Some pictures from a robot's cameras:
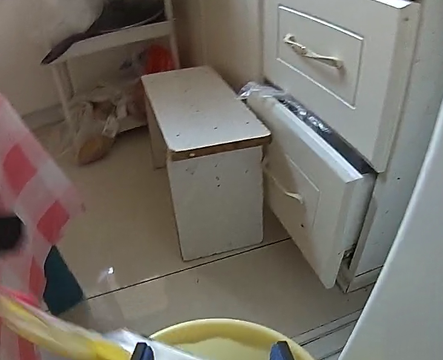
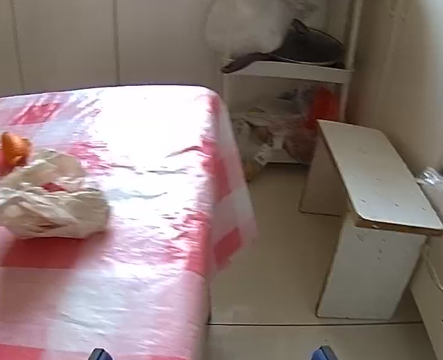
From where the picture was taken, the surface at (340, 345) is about 61.4 centimetres away.
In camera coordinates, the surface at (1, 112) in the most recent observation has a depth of 42.0 centimetres.
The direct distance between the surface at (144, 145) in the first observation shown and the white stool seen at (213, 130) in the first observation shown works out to 49.4 centimetres.
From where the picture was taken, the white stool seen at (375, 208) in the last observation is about 55.5 centimetres away.
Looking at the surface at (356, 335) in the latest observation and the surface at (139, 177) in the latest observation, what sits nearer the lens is the surface at (139, 177) in the latest observation.
